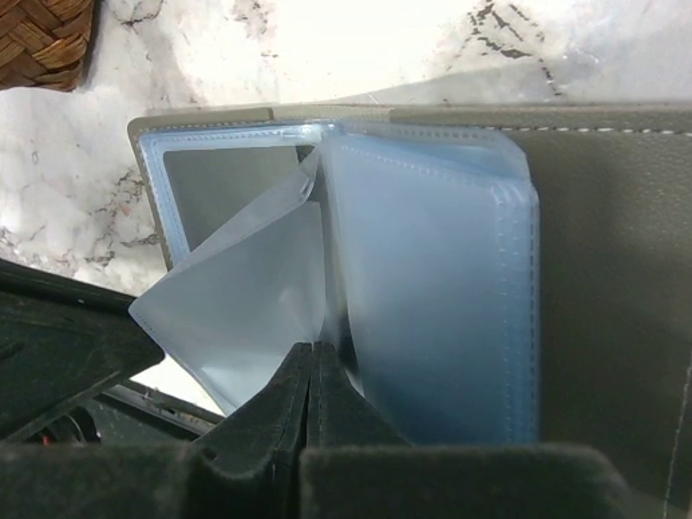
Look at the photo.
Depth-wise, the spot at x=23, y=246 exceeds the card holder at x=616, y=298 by 0.198 m.
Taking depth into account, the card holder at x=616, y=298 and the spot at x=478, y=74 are 0.048 m apart.
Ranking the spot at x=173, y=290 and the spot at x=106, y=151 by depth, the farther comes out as the spot at x=106, y=151.
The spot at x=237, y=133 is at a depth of 0.133 m.
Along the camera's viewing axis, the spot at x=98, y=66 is 0.173 m out.
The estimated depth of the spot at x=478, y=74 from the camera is 0.100 m.
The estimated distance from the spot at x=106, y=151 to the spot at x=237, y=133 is 0.084 m.
